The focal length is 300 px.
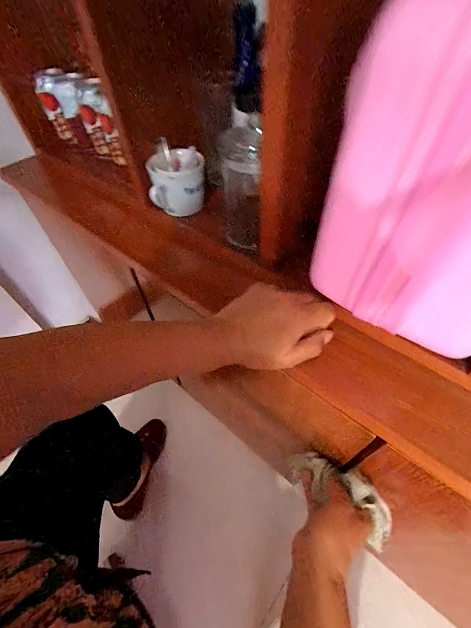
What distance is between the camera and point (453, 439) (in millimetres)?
364

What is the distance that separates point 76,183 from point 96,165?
101 mm

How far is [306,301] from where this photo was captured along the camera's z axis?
0.979 feet

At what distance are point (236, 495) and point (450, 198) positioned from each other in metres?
0.866

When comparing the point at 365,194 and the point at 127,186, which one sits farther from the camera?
the point at 127,186

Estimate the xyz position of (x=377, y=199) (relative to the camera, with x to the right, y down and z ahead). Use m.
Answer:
(0.095, -0.077, 0.198)

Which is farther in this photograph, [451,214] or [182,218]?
[182,218]

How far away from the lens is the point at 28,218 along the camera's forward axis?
766 mm

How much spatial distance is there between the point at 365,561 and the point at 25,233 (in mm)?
1169

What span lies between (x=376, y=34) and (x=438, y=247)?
12.2 cm

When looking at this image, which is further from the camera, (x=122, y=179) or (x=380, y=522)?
(x=122, y=179)

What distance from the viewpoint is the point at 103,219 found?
2.468 ft

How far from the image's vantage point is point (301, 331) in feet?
0.963

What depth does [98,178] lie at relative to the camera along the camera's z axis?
63.3cm

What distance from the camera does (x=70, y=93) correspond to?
1.721 ft

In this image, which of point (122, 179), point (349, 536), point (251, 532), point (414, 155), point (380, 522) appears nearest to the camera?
point (414, 155)

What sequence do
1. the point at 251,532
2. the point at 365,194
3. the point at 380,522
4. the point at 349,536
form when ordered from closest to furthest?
the point at 365,194 < the point at 349,536 < the point at 380,522 < the point at 251,532

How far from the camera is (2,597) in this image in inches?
7.77

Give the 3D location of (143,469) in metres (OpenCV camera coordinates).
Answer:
(-0.223, 0.378, 0.718)

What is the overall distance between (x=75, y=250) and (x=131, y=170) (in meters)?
0.376

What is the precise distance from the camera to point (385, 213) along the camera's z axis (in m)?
0.200

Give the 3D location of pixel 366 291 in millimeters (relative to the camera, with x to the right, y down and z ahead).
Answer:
(110, -19, 249)

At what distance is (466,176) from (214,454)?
889 mm
